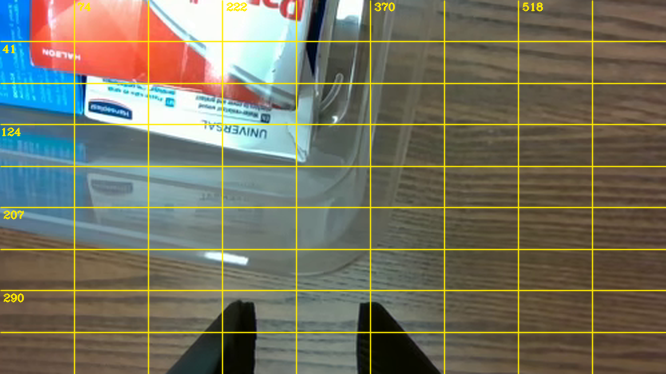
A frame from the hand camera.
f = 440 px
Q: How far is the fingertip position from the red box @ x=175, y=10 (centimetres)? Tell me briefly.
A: 10.4cm.
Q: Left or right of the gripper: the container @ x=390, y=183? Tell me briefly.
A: Looks like right.
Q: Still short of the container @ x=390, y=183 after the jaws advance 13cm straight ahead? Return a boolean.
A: false
